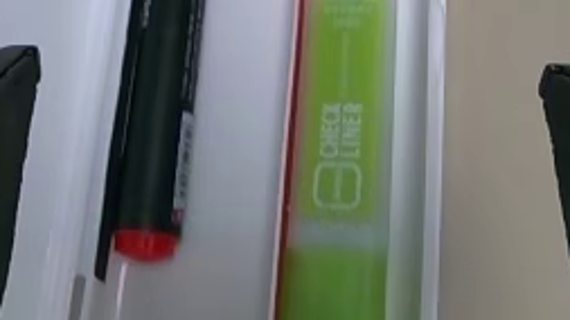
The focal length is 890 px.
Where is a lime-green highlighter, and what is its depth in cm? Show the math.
Location: (336, 246)
Opposite edges: (292, 178), (389, 182)
Size in the image = sqrt((389 - 292)^2 + (182 - 178)^2) = 97 px
Actual size ≈ 2.4 cm
Distance = focal length * actual size / size in the image = 890 * 2.4 / 97 = 22.0 cm
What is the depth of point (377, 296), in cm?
21.6
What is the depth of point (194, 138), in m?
0.246
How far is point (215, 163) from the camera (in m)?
0.242
